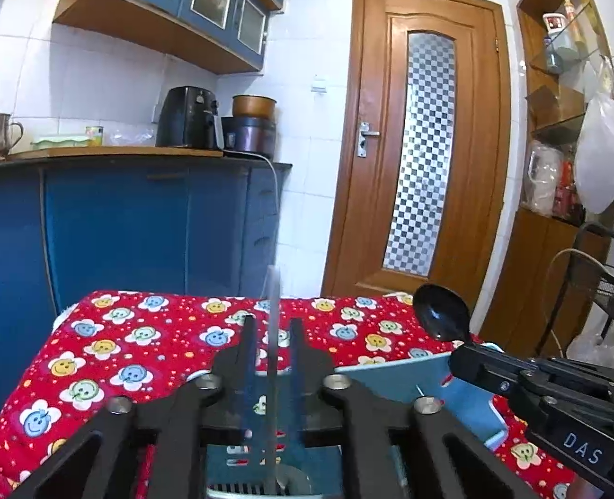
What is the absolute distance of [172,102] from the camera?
0.995 meters

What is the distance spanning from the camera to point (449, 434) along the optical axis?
2.22 inches

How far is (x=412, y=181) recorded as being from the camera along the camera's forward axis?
1.372 metres

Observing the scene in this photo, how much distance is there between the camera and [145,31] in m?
0.787

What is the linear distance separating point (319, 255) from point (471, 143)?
3.329 feet

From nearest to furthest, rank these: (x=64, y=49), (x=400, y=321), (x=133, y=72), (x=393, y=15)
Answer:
(x=400, y=321) → (x=64, y=49) → (x=133, y=72) → (x=393, y=15)

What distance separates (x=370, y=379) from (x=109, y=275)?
68.0 cm

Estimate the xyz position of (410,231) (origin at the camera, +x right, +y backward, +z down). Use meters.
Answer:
(0.532, -1.433, -0.090)

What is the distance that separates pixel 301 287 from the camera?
5.472ft

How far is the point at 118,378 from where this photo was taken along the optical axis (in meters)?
0.211

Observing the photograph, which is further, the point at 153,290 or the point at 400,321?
the point at 153,290

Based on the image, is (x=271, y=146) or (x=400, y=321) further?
(x=271, y=146)

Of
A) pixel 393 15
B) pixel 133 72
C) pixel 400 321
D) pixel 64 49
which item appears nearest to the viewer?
pixel 400 321

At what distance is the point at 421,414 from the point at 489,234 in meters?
1.528

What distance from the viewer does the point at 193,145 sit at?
3.394 ft

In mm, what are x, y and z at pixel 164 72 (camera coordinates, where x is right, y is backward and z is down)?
(-666, -1110, -869)

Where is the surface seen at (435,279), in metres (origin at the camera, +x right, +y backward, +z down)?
(0.679, -1.434, 0.154)

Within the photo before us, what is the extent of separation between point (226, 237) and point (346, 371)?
104.1 cm

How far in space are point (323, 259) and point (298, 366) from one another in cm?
151.2

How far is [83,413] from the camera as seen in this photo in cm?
15.6

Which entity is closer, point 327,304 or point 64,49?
point 327,304

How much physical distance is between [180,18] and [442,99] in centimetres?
123.9

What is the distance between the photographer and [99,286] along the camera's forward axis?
1.850ft
